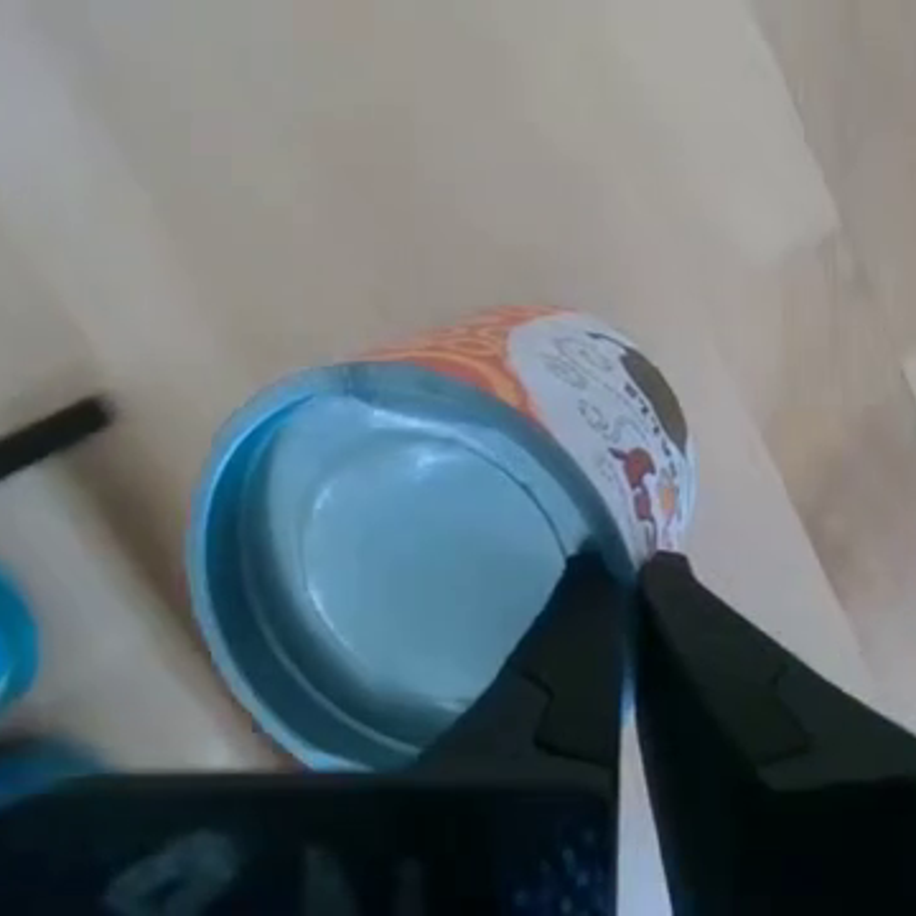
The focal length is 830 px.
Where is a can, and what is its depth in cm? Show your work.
Pixel: (477, 454)
Edge pixels: (220, 668), (630, 341)
Size in the image = √((630 − 220)² + (668 − 341)²) = 524 px
True size ≈ 8.1 cm
Depth = focal length × true size ÷ size in the image = 830 × 8.1 ÷ 524 = 12.8 cm
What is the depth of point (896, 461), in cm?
26.8
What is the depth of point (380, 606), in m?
0.13
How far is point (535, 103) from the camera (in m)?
0.24
